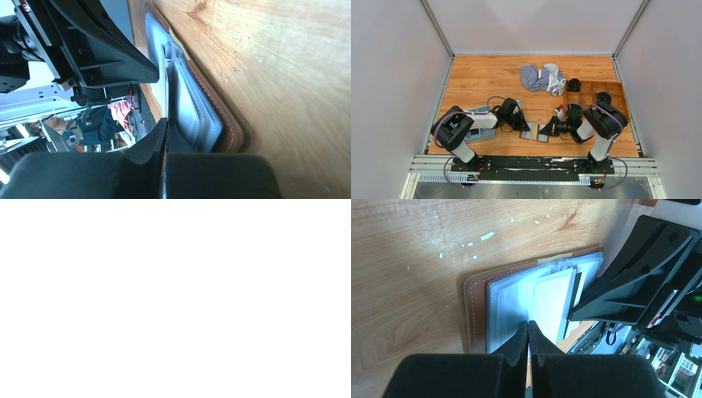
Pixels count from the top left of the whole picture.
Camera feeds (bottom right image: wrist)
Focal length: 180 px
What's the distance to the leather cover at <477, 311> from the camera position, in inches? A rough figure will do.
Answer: 4 inches.
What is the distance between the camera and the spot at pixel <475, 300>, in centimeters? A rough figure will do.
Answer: 11 centimeters.
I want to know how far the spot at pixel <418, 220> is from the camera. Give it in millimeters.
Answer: 72 millimeters.
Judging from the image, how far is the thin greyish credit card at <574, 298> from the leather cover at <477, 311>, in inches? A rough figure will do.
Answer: 4 inches.
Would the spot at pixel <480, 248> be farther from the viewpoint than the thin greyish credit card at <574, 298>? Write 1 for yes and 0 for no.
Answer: 0
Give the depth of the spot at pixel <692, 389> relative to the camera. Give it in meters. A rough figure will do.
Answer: 3.70 meters.
